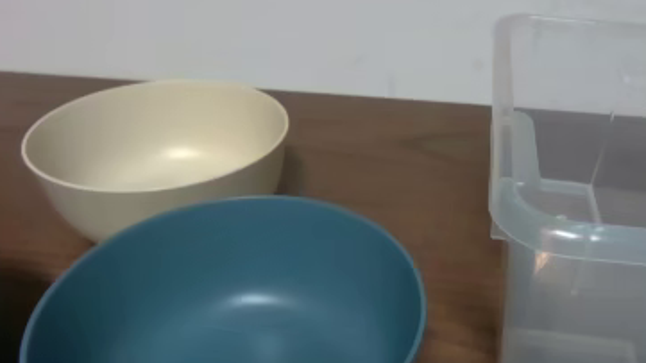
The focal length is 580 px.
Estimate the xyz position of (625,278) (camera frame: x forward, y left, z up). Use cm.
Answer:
(18.6, -10.4, -3.3)

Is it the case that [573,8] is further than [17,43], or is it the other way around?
[17,43]

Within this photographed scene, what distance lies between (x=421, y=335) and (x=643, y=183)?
0.29 m

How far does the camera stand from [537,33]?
1.253 ft

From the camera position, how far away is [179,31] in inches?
24.96

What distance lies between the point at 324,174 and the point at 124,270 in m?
0.21

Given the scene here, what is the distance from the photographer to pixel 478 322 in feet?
1.08

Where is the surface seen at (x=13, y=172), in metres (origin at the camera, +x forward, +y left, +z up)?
(0.513, 0.246, 0.007)

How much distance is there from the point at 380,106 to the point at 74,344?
1.287ft

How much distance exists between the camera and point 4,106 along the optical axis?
0.63 meters

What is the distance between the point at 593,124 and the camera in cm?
40.6

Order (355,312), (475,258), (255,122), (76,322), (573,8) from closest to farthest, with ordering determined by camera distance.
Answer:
(76,322)
(355,312)
(475,258)
(255,122)
(573,8)

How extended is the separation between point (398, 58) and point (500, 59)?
273 millimetres

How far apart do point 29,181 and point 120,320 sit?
9.34 inches

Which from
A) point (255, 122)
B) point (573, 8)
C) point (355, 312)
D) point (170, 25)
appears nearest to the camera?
point (355, 312)

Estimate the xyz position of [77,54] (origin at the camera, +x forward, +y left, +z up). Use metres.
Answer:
(0.675, 0.258, 0.136)

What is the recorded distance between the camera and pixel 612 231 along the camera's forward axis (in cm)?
18.1

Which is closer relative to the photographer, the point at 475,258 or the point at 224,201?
the point at 224,201

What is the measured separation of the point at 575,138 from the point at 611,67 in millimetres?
59

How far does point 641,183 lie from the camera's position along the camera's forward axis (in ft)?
1.38

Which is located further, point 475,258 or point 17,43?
point 17,43

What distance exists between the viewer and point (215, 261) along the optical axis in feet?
1.11

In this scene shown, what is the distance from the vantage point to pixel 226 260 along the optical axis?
34.0cm
